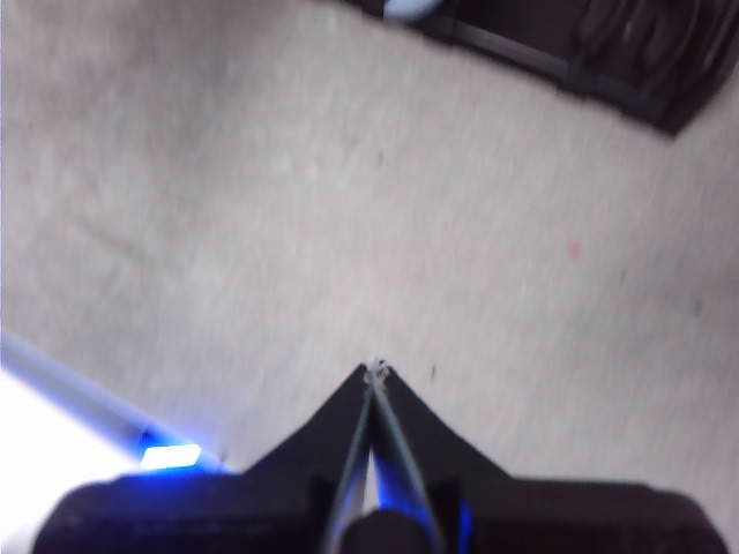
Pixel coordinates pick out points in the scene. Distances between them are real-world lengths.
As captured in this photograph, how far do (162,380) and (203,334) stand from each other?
4.6 cm

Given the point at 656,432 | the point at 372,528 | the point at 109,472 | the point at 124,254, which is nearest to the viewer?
the point at 372,528

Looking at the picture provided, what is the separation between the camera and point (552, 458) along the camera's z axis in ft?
1.162

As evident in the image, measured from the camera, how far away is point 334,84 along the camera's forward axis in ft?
1.386

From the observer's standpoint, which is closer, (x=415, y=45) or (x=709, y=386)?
(x=709, y=386)

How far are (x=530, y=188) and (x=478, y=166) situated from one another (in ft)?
0.138

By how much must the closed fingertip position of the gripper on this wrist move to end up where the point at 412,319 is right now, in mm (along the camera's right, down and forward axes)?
(25, 6, 248)

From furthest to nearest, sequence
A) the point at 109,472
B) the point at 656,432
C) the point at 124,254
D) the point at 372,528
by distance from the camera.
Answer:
the point at 124,254 > the point at 109,472 > the point at 656,432 > the point at 372,528

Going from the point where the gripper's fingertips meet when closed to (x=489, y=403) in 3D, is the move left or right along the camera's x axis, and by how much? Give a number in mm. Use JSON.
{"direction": "right", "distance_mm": 77}

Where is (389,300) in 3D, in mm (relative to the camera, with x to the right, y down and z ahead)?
(8, 19, 386)

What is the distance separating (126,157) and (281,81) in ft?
0.464

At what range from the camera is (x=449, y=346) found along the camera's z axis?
1.231ft

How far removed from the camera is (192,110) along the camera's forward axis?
0.431 meters

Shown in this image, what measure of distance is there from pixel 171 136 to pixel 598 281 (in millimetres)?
352

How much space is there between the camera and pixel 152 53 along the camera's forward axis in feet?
1.455

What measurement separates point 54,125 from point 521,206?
39.1 centimetres

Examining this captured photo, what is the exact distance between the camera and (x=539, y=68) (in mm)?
392

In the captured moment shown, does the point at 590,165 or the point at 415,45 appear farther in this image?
the point at 415,45

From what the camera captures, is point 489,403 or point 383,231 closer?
point 489,403

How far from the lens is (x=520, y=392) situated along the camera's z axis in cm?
36.4

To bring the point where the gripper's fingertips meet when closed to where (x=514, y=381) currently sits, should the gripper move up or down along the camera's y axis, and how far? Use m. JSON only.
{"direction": "down", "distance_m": 0.049}

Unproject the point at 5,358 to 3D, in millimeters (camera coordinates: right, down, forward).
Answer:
(-294, 66, 411)

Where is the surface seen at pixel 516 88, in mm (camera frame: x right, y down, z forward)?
(107, -145, 405)

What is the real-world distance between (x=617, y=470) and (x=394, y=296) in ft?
0.624

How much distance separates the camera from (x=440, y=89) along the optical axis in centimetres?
41.1

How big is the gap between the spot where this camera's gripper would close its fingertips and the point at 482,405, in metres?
0.252

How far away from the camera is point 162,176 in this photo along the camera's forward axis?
42.3 cm
